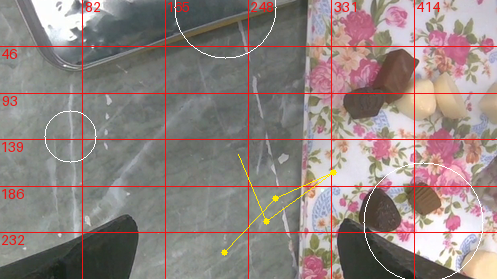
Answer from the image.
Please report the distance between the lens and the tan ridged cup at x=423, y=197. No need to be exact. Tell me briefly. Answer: Estimated at 11 inches.
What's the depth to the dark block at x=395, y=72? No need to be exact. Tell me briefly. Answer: Around 10 inches.
